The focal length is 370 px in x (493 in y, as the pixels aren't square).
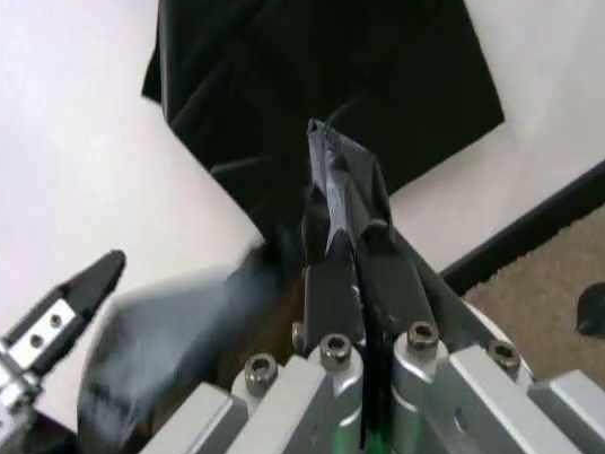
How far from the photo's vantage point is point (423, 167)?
46.2 cm

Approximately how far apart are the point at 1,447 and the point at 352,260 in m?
0.162

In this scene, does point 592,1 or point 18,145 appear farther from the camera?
point 18,145

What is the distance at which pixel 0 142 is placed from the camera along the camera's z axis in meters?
0.485

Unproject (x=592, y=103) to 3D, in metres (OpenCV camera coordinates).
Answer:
(0.362, -0.116, 0.448)

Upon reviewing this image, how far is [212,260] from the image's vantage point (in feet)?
1.860

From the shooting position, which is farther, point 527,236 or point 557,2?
point 527,236

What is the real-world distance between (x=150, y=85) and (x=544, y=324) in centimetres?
55.4

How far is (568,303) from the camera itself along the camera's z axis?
18.67 inches

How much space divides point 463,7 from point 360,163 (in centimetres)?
29.9

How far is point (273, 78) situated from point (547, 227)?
0.423 meters

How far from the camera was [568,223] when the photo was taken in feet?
1.691

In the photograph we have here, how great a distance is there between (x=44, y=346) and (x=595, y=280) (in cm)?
58.5

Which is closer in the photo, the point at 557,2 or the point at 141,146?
the point at 557,2

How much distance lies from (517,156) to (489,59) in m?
0.116

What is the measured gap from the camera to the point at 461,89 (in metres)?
0.409

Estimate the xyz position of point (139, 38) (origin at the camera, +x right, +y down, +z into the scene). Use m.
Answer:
(-0.186, -0.161, 0.429)

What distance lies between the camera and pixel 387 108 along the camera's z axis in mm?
427

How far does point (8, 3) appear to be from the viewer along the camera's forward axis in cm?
41.3

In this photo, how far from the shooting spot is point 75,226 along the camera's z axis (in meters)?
0.542

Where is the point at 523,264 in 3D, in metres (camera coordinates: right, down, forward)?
(0.333, 0.043, 0.539)
